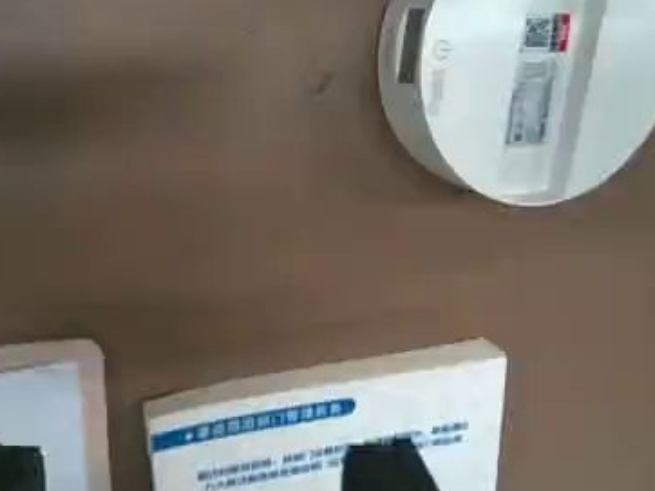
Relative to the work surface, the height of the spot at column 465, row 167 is 3.7 cm.
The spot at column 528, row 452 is 0.0 cm above the work surface.
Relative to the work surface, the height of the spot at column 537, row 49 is 2.6 cm.
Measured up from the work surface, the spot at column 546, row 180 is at 3.2 cm.
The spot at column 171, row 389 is 0.0 cm above the work surface.
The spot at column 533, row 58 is 2.6 cm above the work surface.
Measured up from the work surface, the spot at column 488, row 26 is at 3.6 cm.
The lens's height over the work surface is 27.4 cm.
